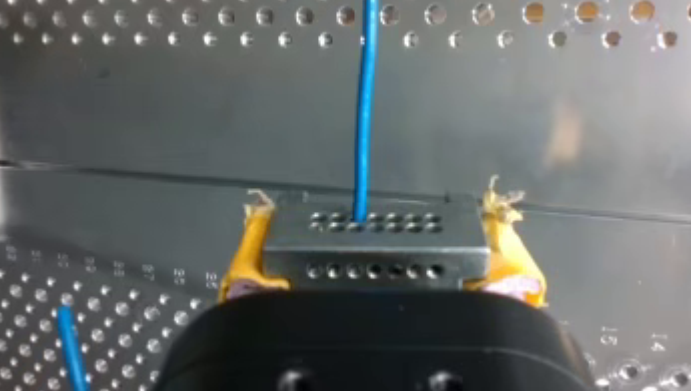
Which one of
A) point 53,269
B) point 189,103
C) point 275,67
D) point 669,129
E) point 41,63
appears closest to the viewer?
point 669,129

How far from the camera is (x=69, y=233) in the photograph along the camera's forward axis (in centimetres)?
35.5

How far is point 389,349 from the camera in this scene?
3.00 inches

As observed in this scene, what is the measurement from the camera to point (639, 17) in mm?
225

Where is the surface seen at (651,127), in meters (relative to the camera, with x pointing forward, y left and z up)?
(0.232, -0.121, 0.027)

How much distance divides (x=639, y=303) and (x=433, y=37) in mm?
143

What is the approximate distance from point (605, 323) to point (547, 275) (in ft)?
0.104

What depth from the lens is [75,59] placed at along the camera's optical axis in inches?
12.74

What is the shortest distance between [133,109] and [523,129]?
0.199 meters

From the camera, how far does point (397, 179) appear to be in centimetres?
27.5

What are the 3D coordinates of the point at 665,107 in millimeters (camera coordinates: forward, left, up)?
(228, -124, 34)

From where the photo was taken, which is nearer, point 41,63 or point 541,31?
point 541,31

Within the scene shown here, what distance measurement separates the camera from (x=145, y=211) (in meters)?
0.332

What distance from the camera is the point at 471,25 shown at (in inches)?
9.72

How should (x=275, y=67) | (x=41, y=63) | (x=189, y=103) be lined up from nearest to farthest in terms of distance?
(x=275, y=67)
(x=189, y=103)
(x=41, y=63)

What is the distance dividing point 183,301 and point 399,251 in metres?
0.254

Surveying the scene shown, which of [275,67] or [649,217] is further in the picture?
[275,67]

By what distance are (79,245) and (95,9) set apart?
13.4 cm

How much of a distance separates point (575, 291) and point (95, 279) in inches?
10.43

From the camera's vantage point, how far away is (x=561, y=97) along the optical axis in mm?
241

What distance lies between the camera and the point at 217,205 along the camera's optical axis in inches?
12.37

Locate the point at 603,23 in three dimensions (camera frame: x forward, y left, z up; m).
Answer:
(0.229, -0.100, 0.067)

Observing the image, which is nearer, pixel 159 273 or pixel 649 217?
pixel 649 217
